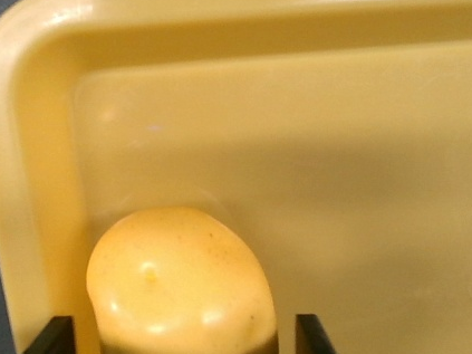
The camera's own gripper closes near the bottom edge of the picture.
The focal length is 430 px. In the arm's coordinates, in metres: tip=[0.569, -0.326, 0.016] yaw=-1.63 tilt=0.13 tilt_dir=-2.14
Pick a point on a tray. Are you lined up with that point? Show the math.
Tray: pixel (364, 117)
Spot straight below the gripper: (186, 348)
Offset right in the image ≈ 0.073 m
Offset up in the image ≈ 0.085 m
Image right, in the arm's axes = (cos(yaw), sin(yaw)) = (cos(-1.63), sin(-1.63)) = (-0.059, -0.998)
Image up, in the arm's axes = (-sin(yaw), cos(yaw)) = (0.998, -0.059)
Move = offset right × image right + offset up × image up = 0.073 × (-0.059, -0.998) + 0.085 × (0.998, -0.059) = (0.081, -0.078) m
New position = tip + move = (0.569, -0.326) + (0.081, -0.078) = (0.650, -0.404) m
Distance to move = √(0.081² + (-0.078)²) = 0.112 m
Lined up (within 0.02 m)? 0.112 ≥ 0.02, so no
